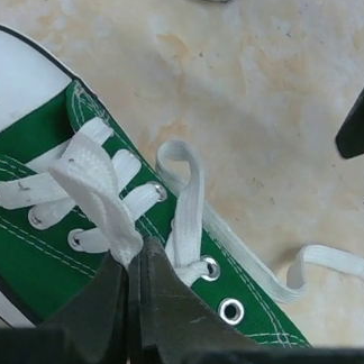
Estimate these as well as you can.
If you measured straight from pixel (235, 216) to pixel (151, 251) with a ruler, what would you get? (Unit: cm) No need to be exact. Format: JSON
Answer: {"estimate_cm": 14}
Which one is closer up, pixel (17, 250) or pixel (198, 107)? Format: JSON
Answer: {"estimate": "pixel (17, 250)"}
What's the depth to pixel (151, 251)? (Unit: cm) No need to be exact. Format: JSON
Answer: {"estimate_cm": 13}
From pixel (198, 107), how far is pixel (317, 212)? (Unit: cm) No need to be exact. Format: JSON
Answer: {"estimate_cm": 9}
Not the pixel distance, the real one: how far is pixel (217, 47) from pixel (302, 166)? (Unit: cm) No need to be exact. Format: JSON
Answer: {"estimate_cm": 9}
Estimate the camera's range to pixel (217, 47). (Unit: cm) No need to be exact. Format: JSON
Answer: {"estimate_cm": 30}
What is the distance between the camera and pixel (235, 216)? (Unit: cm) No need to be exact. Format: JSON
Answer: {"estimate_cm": 26}
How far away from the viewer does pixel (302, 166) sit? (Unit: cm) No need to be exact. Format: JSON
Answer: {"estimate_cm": 30}
